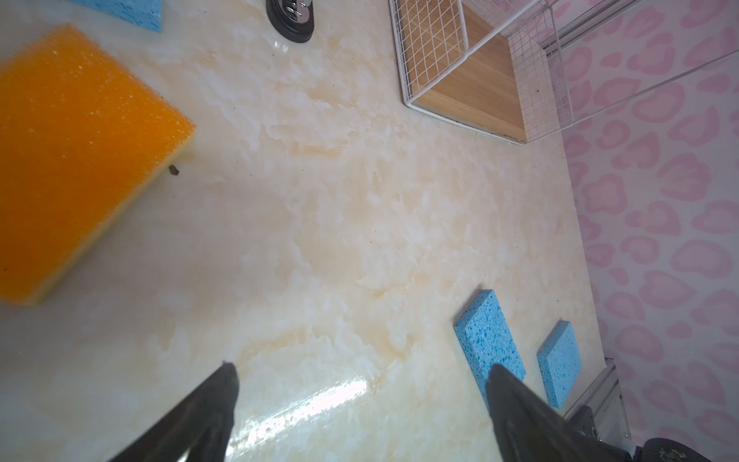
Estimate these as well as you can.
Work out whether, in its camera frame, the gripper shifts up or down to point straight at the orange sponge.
Up.
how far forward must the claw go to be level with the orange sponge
8.0 cm.
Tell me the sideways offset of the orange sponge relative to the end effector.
13.7 cm left.
